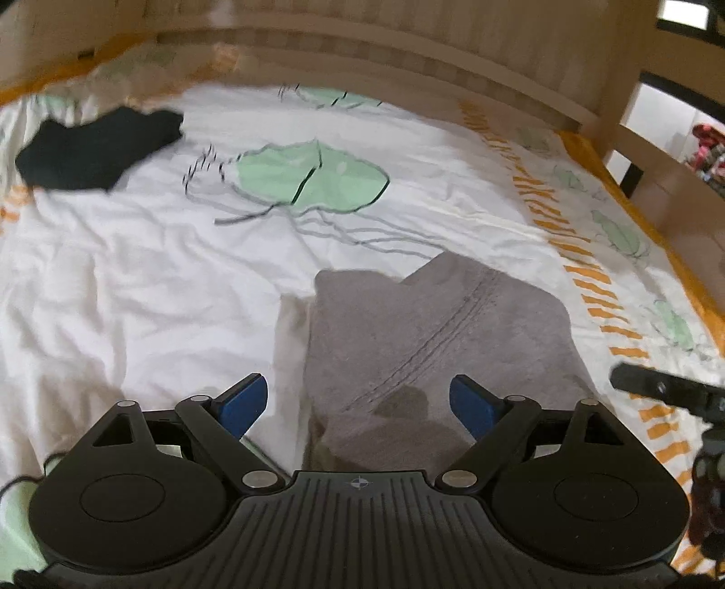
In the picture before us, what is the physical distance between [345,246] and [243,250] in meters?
0.100

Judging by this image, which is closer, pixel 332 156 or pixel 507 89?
pixel 332 156

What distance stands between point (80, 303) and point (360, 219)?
300 millimetres

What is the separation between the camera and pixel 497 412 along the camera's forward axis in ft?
0.324

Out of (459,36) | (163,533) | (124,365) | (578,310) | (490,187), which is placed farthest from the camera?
(459,36)

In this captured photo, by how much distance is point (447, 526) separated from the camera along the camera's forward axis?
0.047 m

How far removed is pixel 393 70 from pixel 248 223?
0.969 metres

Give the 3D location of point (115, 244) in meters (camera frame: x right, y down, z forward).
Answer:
(-0.238, -0.056, 0.264)

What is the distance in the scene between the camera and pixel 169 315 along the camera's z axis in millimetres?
227

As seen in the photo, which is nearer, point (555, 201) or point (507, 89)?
point (555, 201)

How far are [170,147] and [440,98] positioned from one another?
836 millimetres

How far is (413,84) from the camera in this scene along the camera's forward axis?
95.4 centimetres

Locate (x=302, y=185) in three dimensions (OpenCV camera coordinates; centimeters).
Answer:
(-6.9, -14.6, 40.0)

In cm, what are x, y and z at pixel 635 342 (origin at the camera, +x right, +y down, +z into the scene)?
(36.6, 5.4, 32.7)

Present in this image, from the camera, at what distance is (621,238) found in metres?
0.552

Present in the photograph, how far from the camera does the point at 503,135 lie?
0.855m

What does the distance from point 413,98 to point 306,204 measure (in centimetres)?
71.7

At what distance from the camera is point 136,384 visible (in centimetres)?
18.0

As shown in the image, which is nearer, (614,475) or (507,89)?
(614,475)

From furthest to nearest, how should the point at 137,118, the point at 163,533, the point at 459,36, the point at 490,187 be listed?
the point at 459,36 → the point at 490,187 → the point at 137,118 → the point at 163,533

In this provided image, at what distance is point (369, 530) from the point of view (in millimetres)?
47

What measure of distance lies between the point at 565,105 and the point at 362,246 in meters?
1.208

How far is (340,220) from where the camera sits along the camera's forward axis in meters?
0.364
